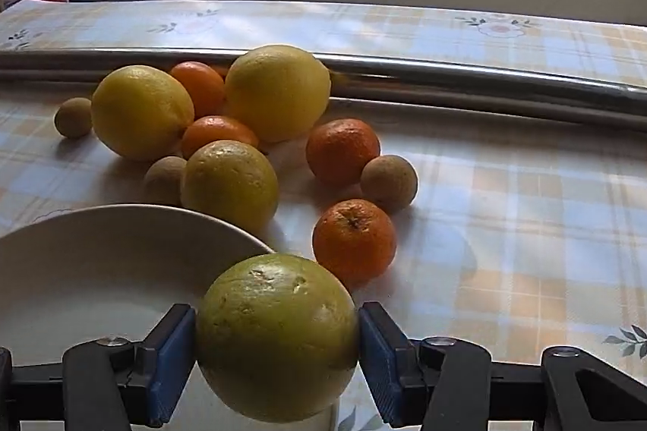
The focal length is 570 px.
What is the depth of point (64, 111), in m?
0.360
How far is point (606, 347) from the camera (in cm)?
19.6
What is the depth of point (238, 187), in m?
0.254
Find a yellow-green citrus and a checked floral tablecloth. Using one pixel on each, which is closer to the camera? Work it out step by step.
Yellow-green citrus: pixel (276, 336), depth ≈ 11.9 cm
Checked floral tablecloth: pixel (643, 246), depth ≈ 23.3 cm
Compare the depths: 11.9 < 23.3
Answer: yellow-green citrus
